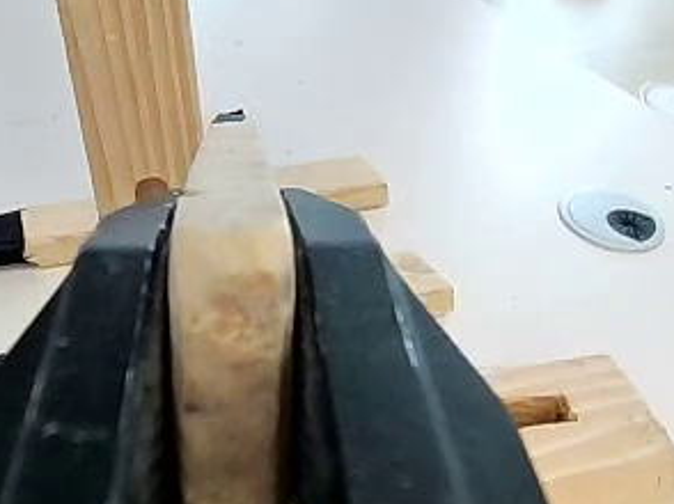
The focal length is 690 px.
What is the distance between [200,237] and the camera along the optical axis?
0.230 ft

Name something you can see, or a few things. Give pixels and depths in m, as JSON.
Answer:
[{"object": "leaning leg", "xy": [120, 17], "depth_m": 0.183}]

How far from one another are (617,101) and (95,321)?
57.2 cm

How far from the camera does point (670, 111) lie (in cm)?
59.6

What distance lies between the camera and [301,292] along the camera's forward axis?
7.1 cm

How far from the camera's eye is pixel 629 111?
0.563 meters

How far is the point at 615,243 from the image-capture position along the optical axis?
0.442 meters

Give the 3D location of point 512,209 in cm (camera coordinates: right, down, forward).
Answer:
(10.8, -2.8, 45.9)

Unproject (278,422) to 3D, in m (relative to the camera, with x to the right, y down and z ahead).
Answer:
(-0.006, 0.016, 0.069)

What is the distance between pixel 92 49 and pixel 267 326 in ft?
0.484

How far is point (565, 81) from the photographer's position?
592 mm

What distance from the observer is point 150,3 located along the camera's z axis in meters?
0.183

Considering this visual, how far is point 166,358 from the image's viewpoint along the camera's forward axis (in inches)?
2.70
